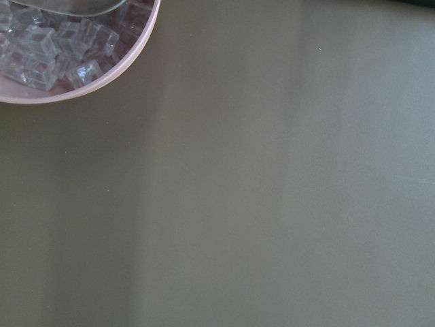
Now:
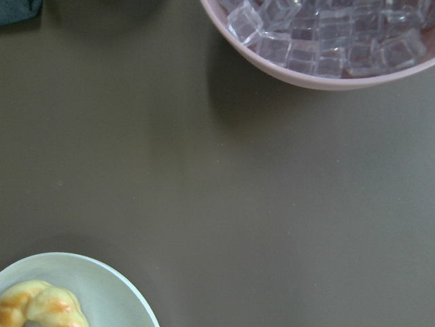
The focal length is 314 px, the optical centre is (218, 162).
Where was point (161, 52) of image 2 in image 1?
out of view
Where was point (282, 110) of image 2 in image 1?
hidden
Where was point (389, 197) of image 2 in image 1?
[99, 187]
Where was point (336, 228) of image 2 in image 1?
[53, 206]
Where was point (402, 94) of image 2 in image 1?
[126, 105]
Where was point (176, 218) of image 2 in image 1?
out of view
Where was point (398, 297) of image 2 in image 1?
[92, 264]
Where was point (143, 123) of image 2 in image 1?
out of view
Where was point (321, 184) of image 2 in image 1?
[47, 168]
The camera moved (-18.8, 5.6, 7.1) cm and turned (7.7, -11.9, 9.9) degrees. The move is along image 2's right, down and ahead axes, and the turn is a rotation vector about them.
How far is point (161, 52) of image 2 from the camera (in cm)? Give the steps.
In image 1: out of view, so can't triangulate
Estimated depth ≈ 30.2 cm
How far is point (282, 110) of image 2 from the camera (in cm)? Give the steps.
In image 1: hidden, so can't triangulate
Estimated depth ≈ 28.2 cm
